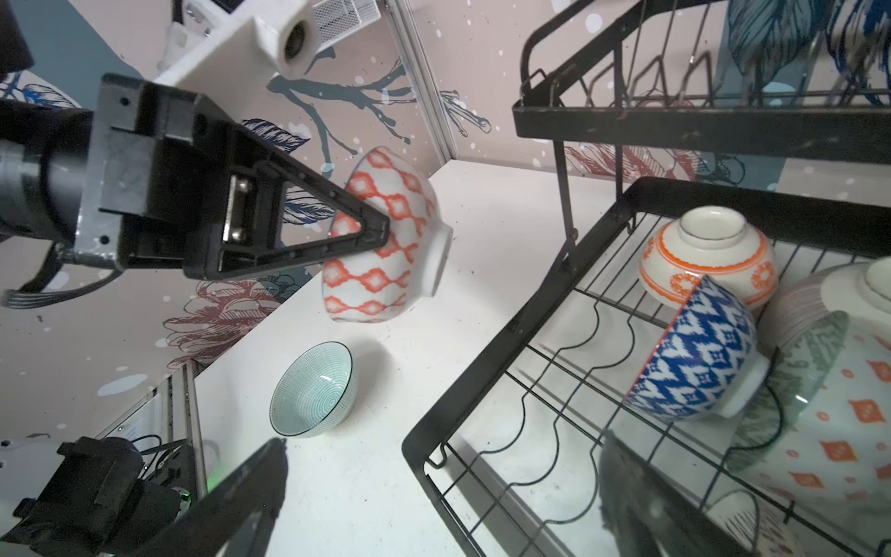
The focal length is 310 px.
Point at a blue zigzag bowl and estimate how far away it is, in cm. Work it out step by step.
Location: (703, 372)
Opposite edges: (663, 336), (752, 395)
Span in the image = √((752 - 663)² + (395 - 336)²) = 107 px
Physical span ≈ 6.7 cm
Depth = focal length × physical span / span in the image = 310 × 6.7 / 107 = 19.4 cm
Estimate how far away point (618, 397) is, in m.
0.297
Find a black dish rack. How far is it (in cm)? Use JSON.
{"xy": [669, 126], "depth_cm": 14.3}
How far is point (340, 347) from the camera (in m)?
0.403
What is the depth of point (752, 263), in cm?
27.0
